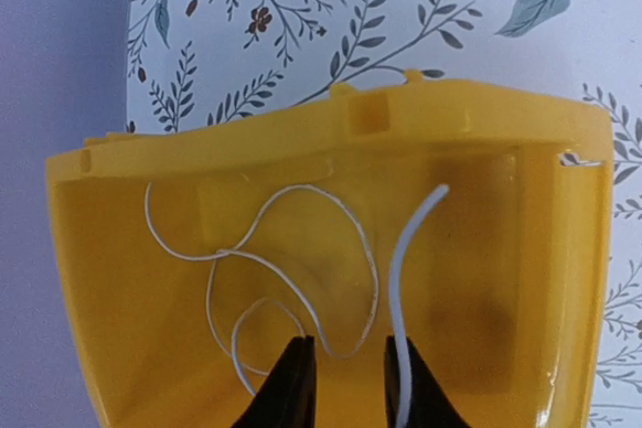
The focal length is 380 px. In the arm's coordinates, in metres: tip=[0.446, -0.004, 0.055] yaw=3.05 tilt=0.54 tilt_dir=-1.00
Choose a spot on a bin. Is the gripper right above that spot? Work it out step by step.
Bin: at (552, 288)
Going straight down, the gripper lands at: (394, 292)
Gap right in the picture ≈ 0.051 m
Gap up in the picture ≈ 0.020 m
Picture right, in the arm's axes = (cos(yaw), sin(yaw)) = (cos(3.05), sin(3.05)) = (-0.996, 0.091)
Picture up, in the arm's axes = (-sin(yaw), cos(yaw)) = (-0.091, -0.996)
Move = gap right × picture right + gap up × picture up = 0.051 × (-0.996, 0.091) + 0.020 × (-0.091, -0.996) = (-0.053, -0.015) m
New position = tip + move = (0.446, -0.004) + (-0.053, -0.015) = (0.393, -0.019) m
Length of the move = √((-0.053)² + (-0.015)²) = 0.055 m
Lined up (within 0.02 m)? 0.055 ≥ 0.02, so no
